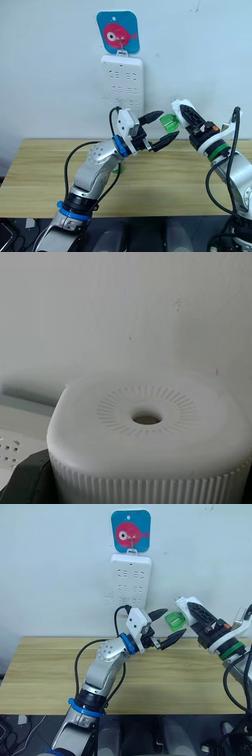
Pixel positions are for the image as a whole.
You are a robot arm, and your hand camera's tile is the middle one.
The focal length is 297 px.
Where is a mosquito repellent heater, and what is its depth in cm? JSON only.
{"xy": [150, 468], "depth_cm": 6.8}
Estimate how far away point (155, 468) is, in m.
0.068
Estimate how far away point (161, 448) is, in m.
0.071
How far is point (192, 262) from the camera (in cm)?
14.3
